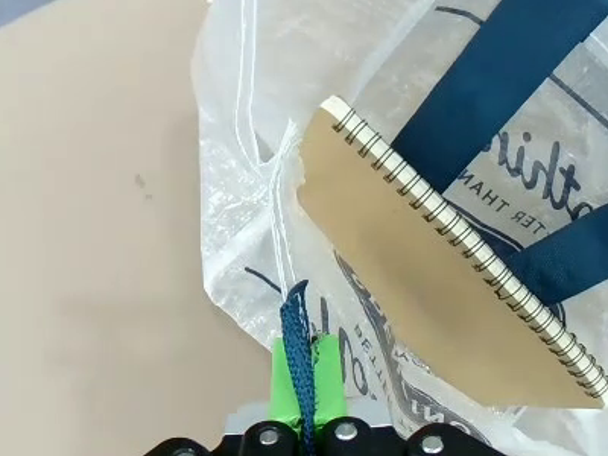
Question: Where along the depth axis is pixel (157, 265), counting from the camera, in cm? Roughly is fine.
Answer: 37 cm

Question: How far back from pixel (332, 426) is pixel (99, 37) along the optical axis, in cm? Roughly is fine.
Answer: 28 cm

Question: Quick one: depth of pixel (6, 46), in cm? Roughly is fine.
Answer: 38 cm

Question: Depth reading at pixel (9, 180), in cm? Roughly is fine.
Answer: 37 cm

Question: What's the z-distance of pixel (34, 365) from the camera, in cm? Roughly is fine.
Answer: 35 cm

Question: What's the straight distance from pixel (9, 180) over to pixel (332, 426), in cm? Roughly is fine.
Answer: 35 cm

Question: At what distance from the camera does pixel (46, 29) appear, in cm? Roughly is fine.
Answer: 38 cm

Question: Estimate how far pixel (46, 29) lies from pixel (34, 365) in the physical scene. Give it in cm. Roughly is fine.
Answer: 25 cm

